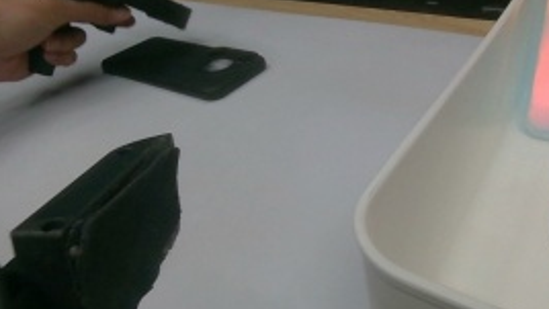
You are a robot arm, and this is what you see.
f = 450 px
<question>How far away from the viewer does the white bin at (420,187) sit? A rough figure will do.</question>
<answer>Around 6 inches</answer>
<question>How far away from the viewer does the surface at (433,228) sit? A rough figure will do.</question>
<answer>Around 7 inches</answer>
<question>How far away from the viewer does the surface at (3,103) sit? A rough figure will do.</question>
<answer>Around 17 inches</answer>
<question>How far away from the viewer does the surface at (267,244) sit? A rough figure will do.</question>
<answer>Around 9 inches</answer>
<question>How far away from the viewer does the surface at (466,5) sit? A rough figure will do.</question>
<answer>Around 66 inches</answer>
